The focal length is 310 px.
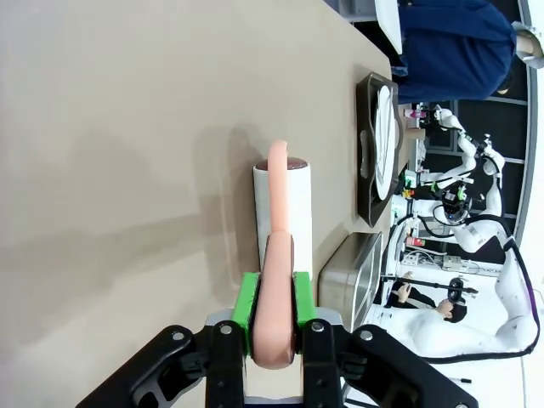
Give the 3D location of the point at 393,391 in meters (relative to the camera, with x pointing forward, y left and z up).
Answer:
(0.083, -0.040, -0.060)

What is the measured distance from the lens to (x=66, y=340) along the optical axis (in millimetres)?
116

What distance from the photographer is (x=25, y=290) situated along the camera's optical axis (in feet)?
0.325

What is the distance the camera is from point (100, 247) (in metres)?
0.134

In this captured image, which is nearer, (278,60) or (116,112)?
(116,112)

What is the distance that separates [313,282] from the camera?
1.299 ft

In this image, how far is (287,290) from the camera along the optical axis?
13.5cm

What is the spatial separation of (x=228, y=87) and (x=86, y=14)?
0.115 meters

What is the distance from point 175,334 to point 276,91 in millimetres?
224

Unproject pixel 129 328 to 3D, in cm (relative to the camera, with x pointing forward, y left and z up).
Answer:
(15.1, 7.9, -6.7)

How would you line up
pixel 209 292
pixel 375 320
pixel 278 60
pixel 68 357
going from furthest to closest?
pixel 375 320 > pixel 278 60 > pixel 209 292 > pixel 68 357

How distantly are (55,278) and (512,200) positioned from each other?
5.083 meters

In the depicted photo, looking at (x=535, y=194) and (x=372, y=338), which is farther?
(x=535, y=194)

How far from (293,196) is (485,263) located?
17.165 ft

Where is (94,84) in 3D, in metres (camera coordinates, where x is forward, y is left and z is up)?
(0.120, 0.082, 0.058)

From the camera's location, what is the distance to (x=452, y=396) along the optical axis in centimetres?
6.7

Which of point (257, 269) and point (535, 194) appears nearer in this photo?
point (257, 269)

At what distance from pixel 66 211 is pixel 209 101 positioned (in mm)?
115

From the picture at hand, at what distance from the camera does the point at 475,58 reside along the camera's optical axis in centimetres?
117.8

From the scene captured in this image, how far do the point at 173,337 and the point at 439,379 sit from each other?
0.090 metres

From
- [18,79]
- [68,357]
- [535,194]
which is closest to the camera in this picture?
[18,79]

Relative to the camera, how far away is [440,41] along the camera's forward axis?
48.97 inches

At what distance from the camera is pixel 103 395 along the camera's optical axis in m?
0.070
